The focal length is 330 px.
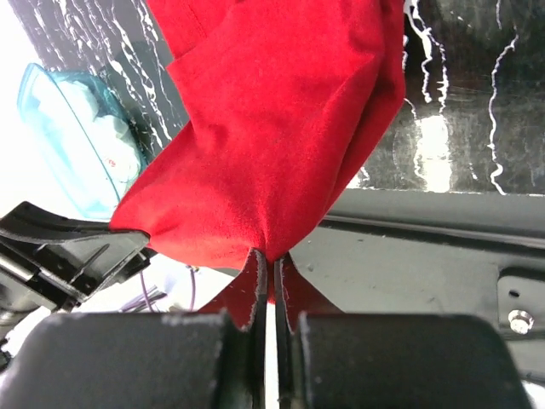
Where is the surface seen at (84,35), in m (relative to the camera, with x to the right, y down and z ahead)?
(-0.274, -0.248, 0.473)

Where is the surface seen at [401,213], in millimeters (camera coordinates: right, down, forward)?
(100, 4, 264)

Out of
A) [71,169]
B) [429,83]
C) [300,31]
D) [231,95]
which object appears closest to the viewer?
[429,83]

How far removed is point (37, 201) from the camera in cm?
70.8

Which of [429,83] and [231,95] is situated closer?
[429,83]

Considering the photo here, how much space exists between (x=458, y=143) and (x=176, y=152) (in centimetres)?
23.1

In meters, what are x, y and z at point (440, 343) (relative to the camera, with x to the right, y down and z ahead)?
(0.016, 0.013, 0.032)

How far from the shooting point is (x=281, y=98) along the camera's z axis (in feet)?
0.81

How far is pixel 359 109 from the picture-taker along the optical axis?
18.2 cm

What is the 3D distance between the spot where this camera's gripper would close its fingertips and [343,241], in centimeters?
18.5

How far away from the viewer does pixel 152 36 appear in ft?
1.20

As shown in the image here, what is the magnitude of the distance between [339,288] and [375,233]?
9.5 centimetres

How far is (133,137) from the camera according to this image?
0.51m

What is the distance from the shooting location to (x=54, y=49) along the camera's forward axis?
1.888 ft

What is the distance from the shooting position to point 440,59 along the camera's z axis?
189 mm

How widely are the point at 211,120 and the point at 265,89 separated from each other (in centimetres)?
6.6

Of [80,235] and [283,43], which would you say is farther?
[80,235]

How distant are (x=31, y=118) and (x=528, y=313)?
0.82 m

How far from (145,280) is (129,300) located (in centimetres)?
6.6

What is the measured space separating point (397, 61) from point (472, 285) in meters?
0.17

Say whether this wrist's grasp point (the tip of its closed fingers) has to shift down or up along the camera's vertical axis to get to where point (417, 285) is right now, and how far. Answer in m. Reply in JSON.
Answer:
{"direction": "down", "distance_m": 0.046}

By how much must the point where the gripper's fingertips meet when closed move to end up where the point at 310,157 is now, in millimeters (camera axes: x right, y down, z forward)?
(19, -45, 16)

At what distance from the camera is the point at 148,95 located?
0.43 m

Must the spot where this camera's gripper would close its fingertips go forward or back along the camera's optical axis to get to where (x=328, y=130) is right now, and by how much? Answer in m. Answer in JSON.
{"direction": "forward", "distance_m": 0.021}

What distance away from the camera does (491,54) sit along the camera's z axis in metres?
0.17

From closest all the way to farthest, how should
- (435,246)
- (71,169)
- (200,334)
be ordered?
(200,334) < (435,246) < (71,169)

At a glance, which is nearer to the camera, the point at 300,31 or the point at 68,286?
the point at 300,31
